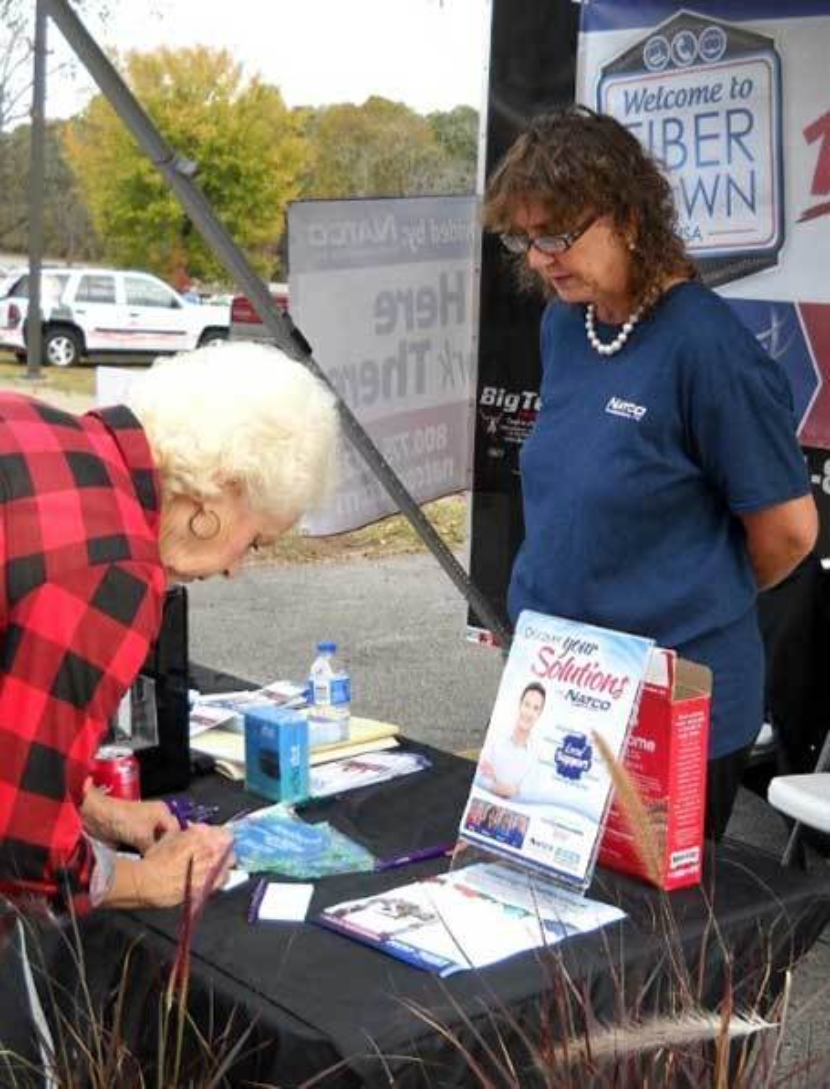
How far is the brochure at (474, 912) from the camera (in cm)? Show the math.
Edge pixels: (321, 918), (624, 914)
True size ≈ 37.1 cm
Size in the image = √((624 - 321)² + (918 - 914)²) = 303 px
Focal length ≈ 1470 px
Depth = focal length · true size / size in the image = 1470 · 37.1 / 303 = 180.0 cm
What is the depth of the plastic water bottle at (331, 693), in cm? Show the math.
Edge pixels: (329, 641), (328, 744)
True size ≈ 17.5 cm
Size in the image = √((329 - 328)² + (744 - 641)²) = 103 px
Depth = focal length · true size / size in the image = 1470 · 17.5 / 103 = 249.8 cm
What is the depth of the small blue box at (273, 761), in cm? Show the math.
Edge pixels: (277, 707), (277, 802)
True size ≈ 14.6 cm
Size in the image = 802 - 707 = 95 px
Depth = focal length · true size / size in the image = 1470 · 14.6 / 95 = 225.9 cm
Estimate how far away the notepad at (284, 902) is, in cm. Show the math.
Edge pixels: (257, 902), (311, 902)
True size ≈ 6.8 cm
Size in the image = 311 - 257 = 54 px
Depth = focal length · true size / size in the image = 1470 · 6.8 / 54 = 185.1 cm
